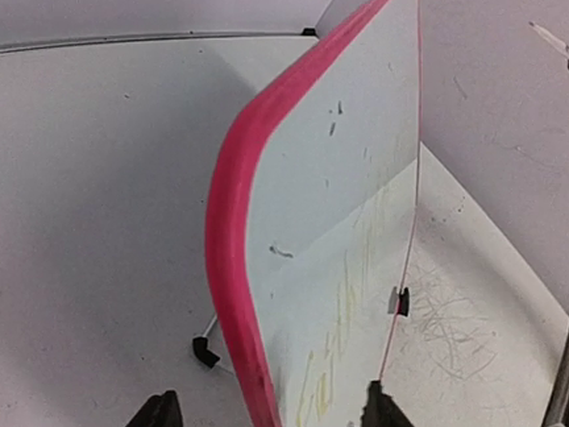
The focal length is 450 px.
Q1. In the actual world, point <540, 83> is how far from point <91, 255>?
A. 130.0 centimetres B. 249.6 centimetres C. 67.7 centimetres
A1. C

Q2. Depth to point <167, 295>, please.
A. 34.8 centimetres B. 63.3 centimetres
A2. A

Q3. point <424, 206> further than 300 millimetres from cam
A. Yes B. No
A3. A

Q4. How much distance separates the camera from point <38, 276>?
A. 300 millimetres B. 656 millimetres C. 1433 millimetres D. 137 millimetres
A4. A

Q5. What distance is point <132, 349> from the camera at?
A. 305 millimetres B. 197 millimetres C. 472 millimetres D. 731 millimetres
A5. A

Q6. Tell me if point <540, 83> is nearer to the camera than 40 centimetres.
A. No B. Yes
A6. A

